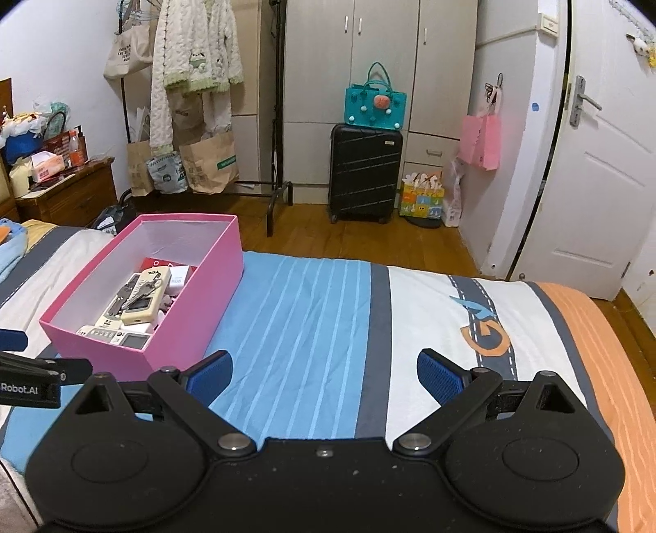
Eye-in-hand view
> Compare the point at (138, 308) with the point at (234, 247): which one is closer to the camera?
The point at (138, 308).
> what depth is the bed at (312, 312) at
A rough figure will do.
Roughly 46 centimeters.
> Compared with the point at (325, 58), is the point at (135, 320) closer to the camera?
yes
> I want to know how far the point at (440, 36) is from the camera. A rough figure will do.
Estimated at 117 centimeters.
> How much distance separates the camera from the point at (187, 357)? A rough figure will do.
It's about 33 centimeters away.
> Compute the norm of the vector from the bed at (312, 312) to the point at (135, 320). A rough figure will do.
26 centimeters or so.
